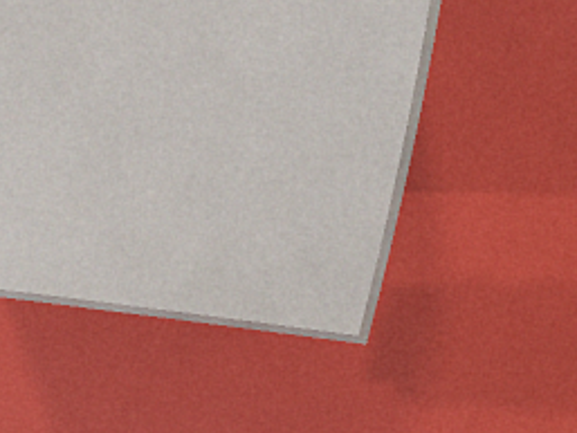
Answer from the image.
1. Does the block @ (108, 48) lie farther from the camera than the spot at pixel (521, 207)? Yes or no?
No.
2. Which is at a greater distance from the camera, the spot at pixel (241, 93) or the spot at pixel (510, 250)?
The spot at pixel (510, 250).
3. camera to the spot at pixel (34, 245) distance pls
6.4cm.
